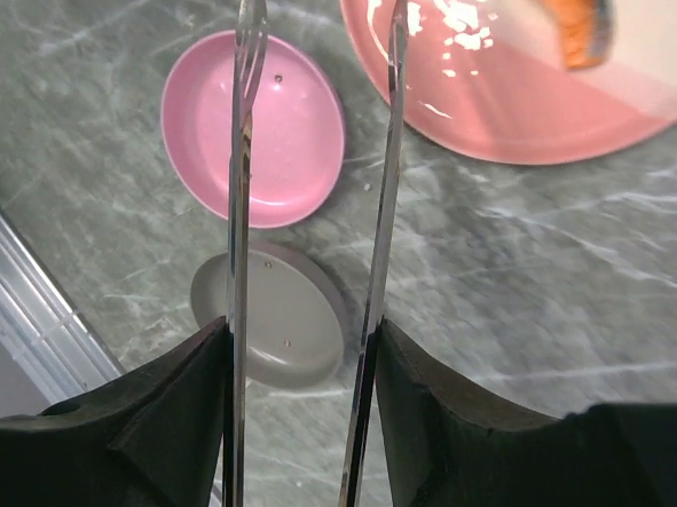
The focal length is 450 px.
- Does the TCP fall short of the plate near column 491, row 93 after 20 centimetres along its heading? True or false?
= False.
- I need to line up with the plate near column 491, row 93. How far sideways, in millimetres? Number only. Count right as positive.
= 97
